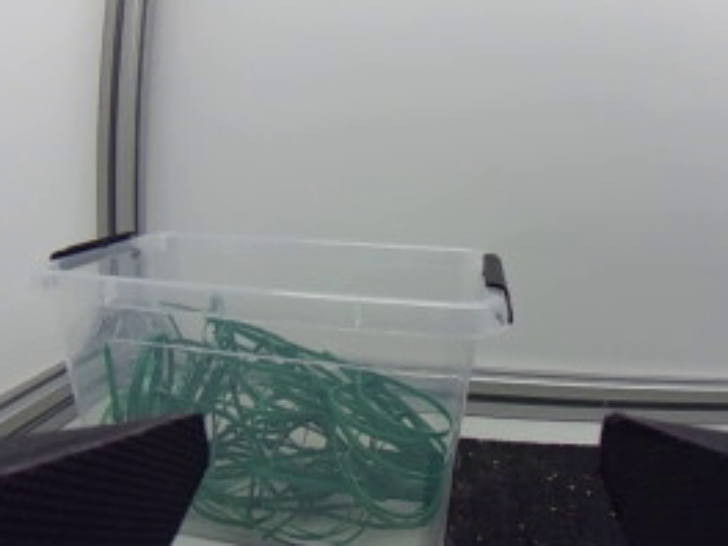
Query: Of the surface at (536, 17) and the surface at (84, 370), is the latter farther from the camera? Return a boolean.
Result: False
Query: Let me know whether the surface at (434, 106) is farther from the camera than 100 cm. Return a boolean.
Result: False
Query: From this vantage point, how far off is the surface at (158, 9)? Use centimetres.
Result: ~62.7 cm
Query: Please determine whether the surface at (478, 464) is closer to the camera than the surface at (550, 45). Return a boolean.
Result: True
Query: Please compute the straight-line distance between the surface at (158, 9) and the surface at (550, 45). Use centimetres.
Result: ~42.2 cm
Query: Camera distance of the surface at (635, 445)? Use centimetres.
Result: ~8.9 cm
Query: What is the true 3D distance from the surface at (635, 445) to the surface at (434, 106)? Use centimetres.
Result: ~54.3 cm
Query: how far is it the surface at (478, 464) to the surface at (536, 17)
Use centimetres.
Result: ~41.9 cm
